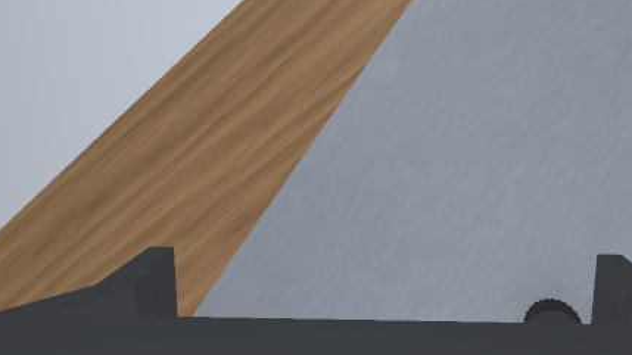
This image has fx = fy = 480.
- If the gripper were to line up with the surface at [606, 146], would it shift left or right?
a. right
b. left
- a
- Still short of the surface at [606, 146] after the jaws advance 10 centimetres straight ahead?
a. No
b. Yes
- b
